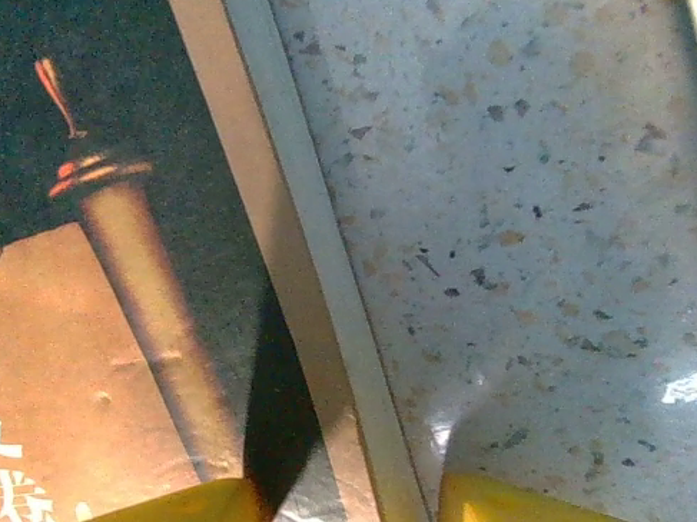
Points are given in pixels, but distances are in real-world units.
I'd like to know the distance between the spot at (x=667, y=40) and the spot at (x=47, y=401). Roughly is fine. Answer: I get 0.10 m.
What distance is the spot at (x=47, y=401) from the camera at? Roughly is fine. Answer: 0.09 m or so.
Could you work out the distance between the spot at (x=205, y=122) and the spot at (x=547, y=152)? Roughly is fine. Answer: My estimate is 0.05 m.
